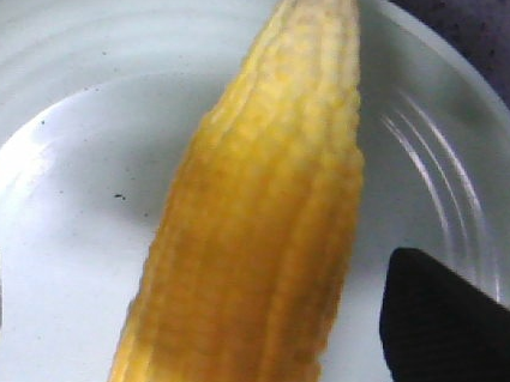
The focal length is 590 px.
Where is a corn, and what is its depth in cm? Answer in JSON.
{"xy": [234, 307], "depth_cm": 11.5}
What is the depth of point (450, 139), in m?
0.154
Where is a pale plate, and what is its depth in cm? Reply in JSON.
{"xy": [25, 127], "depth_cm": 16.9}
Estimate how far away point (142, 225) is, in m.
0.179
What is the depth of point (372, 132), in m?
0.164
